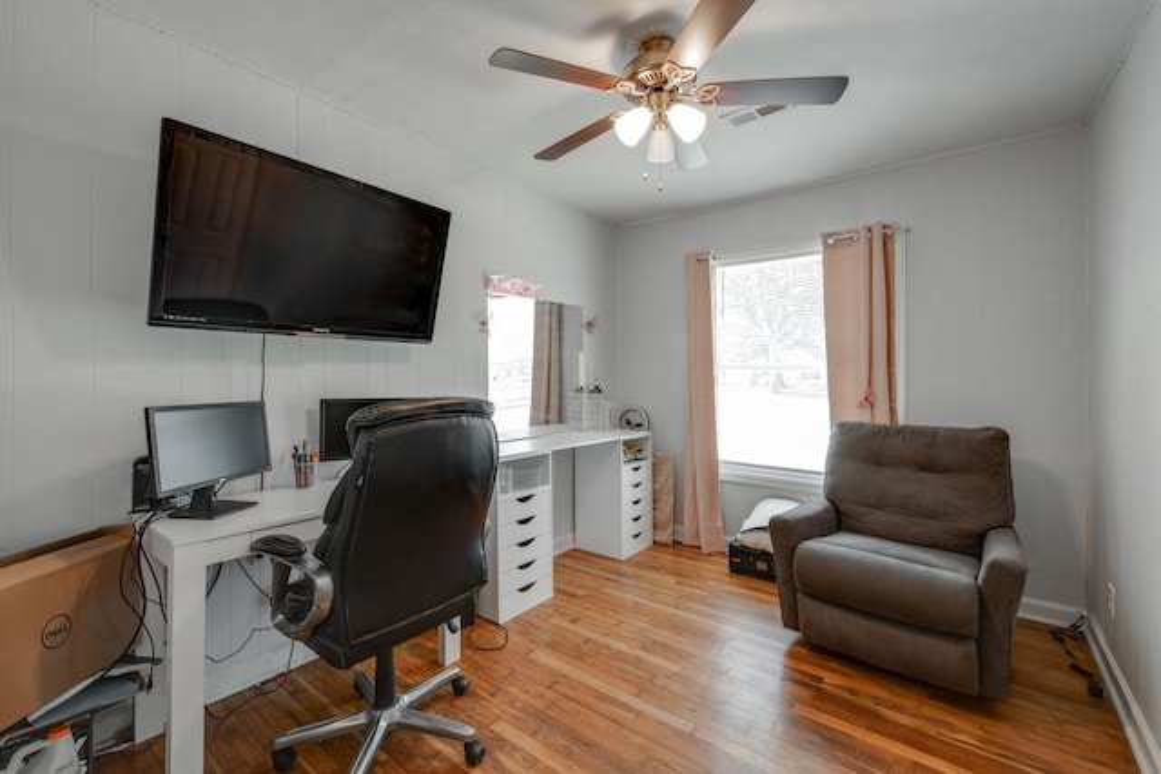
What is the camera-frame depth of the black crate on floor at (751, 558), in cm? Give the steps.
Opposite edges: (727, 555), (774, 565)
True size across the line of sight ≈ 29.4 cm
Apparent size = √((774 - 727)² + (565 - 555)²) = 48 px
Focal length ≈ 510 px
Depth = focal length × true size / apparent size = 510 × 29.4 / 48 = 312.4 cm
